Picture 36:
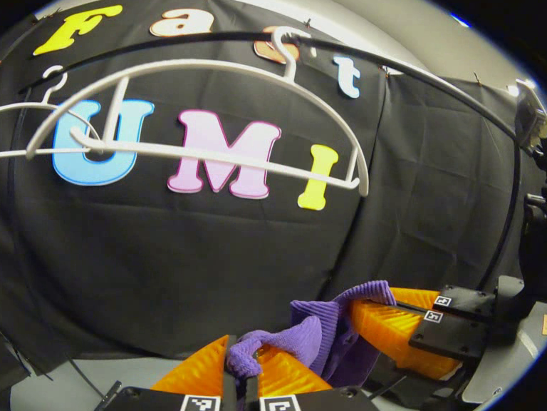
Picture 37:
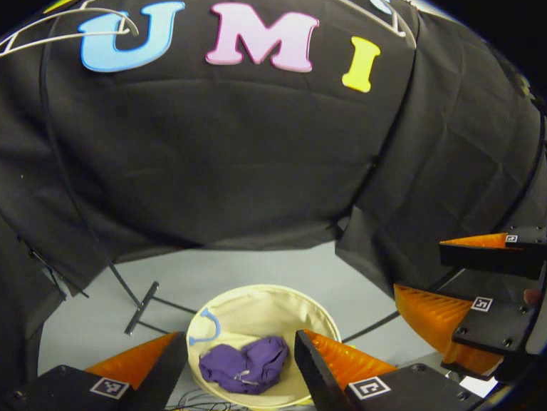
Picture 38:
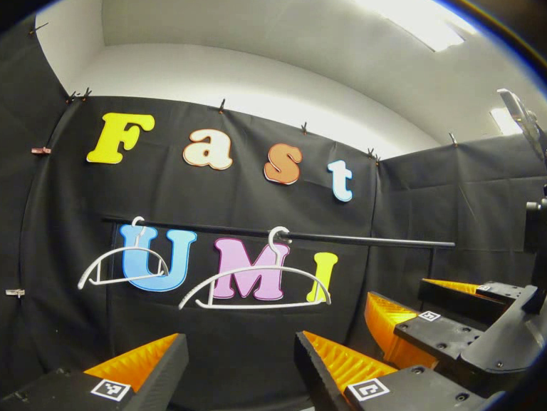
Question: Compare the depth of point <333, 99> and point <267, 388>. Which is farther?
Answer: point <333, 99>

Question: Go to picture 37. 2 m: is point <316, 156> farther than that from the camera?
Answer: Nope.

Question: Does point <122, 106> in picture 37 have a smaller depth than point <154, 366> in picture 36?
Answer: Yep.

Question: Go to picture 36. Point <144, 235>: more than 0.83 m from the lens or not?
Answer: Nope.

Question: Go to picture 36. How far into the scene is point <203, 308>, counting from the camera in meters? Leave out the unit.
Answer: 0.775

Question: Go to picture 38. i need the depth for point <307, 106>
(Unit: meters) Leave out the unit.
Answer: 1.787

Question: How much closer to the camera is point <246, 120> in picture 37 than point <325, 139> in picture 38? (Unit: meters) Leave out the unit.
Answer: 0.803

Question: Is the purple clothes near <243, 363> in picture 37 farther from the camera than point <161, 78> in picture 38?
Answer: Nope.

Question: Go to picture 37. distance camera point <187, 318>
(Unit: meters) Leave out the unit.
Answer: 0.787

